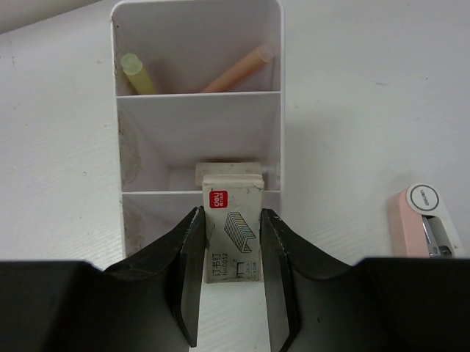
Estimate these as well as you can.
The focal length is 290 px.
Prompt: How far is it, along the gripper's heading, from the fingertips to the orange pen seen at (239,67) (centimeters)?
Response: 9.5 cm in the pointing direction.

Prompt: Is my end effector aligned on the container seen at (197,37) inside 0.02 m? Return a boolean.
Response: false

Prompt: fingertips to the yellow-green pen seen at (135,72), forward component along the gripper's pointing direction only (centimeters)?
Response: 7.1 cm from the fingertips.

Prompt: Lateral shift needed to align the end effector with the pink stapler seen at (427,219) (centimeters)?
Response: For the pink stapler seen at (427,219): 14.5 cm to the right.

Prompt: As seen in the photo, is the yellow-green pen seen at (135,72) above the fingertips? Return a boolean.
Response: True.

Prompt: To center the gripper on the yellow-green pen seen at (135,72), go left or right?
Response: Looks like left.

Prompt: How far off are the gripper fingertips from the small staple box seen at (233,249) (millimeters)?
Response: It measures 17 mm.

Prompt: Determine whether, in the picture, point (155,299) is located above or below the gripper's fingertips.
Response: Point (155,299) appears below the gripper's fingertips in the picture.

